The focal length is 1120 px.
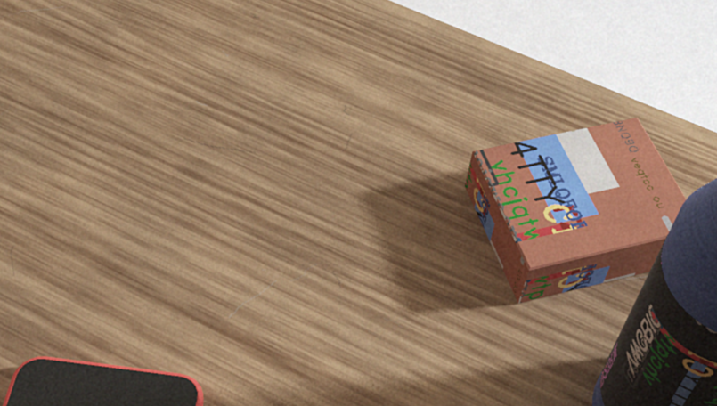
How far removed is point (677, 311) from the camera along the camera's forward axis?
37.5 centimetres

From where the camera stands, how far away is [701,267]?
0.356 m

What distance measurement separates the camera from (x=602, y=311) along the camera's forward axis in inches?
19.42

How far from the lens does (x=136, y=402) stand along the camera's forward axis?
444 millimetres

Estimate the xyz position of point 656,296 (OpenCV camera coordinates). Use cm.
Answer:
(10.3, 3.2, 38.6)

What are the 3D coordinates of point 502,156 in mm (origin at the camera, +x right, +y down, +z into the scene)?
(66, -21, 508)

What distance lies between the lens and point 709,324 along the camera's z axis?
1.200 feet

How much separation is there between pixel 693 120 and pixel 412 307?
1207mm

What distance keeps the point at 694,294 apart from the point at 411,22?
0.911ft

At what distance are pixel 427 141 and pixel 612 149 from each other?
0.090 meters

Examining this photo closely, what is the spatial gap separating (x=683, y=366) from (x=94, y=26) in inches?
13.75

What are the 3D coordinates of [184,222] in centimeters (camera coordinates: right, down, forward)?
(-7.9, 0.9, 50.9)

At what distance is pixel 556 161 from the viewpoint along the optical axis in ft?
1.665

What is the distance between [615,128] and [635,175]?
0.028m

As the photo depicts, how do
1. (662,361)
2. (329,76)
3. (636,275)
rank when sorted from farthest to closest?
(329,76)
(636,275)
(662,361)

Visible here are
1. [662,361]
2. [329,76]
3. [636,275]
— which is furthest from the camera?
[329,76]

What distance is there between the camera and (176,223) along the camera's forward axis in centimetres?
50.8

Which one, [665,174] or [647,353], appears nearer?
[647,353]

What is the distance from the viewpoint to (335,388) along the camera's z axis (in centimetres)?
46.2

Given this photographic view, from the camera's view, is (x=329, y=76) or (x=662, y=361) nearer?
(x=662, y=361)

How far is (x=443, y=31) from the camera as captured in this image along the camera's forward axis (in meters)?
0.594

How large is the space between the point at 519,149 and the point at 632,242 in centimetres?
6.8

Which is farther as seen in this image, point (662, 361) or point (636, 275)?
point (636, 275)
